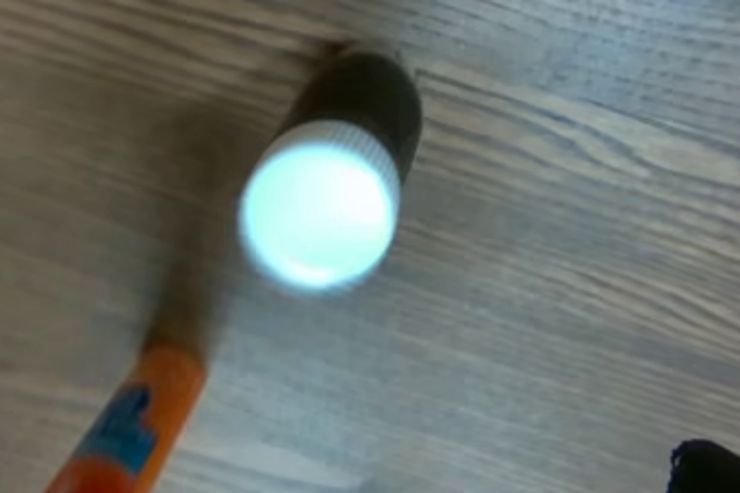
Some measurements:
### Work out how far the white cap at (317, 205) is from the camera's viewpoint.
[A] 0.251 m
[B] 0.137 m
B

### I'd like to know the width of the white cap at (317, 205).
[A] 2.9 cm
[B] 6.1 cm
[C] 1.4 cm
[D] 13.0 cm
A

